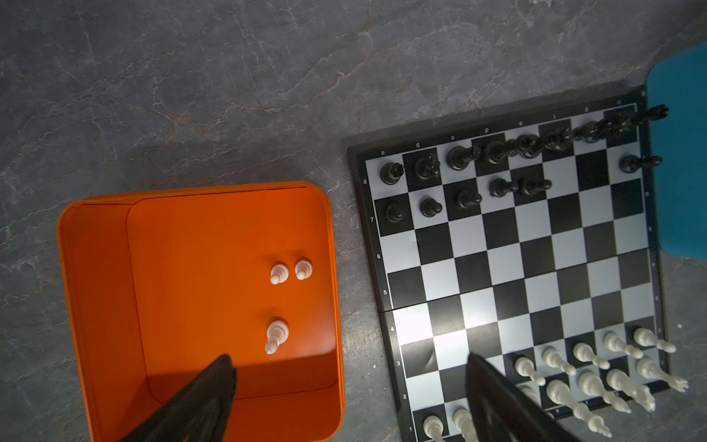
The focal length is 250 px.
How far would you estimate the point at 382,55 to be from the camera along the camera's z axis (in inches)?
8.83

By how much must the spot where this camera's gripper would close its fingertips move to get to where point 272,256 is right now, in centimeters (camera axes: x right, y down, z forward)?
(-7.2, -2.3, 13.4)

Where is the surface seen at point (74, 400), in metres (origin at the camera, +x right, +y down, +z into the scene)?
(-0.259, 0.154, 0.231)

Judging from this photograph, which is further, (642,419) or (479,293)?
(642,419)

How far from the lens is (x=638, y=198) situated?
0.760ft

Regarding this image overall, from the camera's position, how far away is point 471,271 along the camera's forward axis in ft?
0.74

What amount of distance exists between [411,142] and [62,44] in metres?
0.30

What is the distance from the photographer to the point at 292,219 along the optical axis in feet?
0.74

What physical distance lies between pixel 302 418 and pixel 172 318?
0.473 ft

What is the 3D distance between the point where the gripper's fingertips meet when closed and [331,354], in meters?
0.16

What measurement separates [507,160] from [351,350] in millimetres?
220

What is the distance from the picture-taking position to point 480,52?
0.752ft

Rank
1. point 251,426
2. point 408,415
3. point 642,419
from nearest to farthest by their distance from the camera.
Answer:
1. point 251,426
2. point 408,415
3. point 642,419

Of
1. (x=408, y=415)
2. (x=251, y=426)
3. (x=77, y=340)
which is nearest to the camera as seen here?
(x=77, y=340)

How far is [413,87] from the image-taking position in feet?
0.75

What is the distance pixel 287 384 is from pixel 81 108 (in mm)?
294

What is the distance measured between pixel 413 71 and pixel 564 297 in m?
0.24

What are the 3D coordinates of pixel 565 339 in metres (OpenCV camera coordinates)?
(0.206, 0.103, 0.237)

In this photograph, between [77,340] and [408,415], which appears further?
[408,415]

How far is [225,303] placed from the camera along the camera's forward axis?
22.9cm

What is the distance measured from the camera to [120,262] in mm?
210

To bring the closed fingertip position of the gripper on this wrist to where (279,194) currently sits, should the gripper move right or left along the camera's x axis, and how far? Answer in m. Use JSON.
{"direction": "left", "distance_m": 0.064}

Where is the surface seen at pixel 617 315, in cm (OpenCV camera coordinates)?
(25.8, 8.2, 23.9)

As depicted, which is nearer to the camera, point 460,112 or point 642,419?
point 460,112

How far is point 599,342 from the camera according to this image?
239 millimetres

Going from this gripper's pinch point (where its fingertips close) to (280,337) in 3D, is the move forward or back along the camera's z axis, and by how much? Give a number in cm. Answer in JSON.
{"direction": "forward", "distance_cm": 12.7}

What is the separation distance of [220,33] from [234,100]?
0.05m
